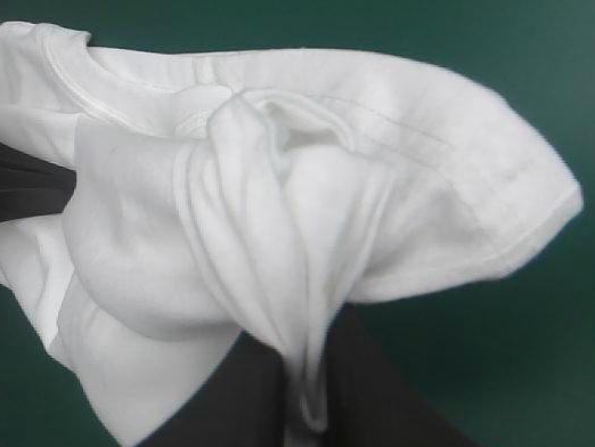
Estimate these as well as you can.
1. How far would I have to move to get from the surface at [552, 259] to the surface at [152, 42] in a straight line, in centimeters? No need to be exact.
20 centimeters
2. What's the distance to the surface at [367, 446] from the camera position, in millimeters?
Estimated at 70 millimeters.
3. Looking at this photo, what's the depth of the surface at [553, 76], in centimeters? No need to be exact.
Depth: 19 centimeters.
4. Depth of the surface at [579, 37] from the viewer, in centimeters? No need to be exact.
It's 18 centimeters away.
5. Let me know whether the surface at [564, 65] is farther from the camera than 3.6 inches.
Yes.
